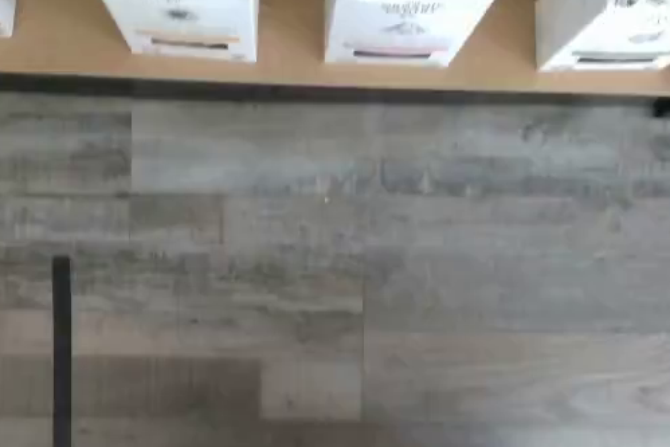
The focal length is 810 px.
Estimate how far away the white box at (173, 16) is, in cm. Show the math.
Physical size ≈ 12.0 cm
Endpoints: (113, 16), (257, 16)
Size in pixels = 257 − 113 = 144 px
Depth = focal length × physical size ÷ size in pixels = 810 × 12.0 ÷ 144 = 67.5 cm
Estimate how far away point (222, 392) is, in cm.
84.7
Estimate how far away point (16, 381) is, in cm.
84.8
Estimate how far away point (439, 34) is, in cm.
68.4
